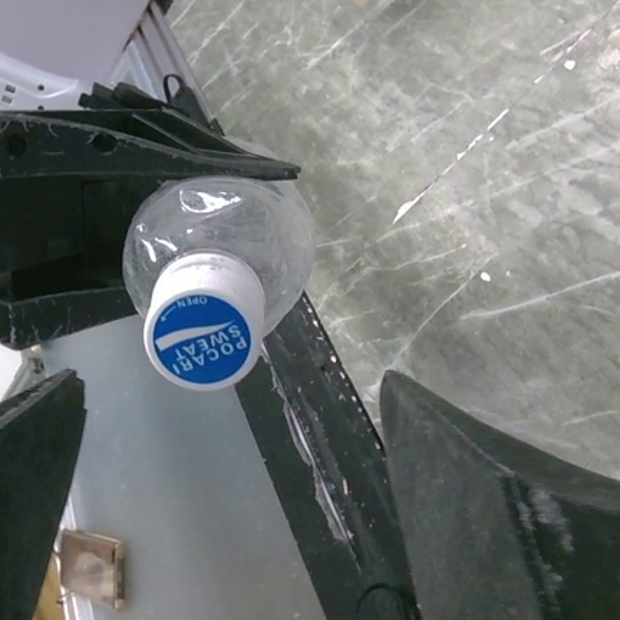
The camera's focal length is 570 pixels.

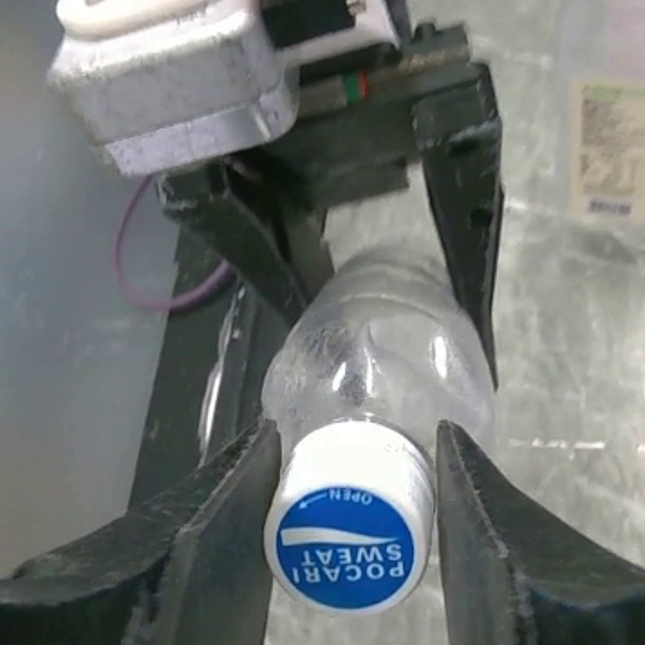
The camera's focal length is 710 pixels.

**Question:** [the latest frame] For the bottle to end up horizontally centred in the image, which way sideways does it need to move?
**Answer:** left

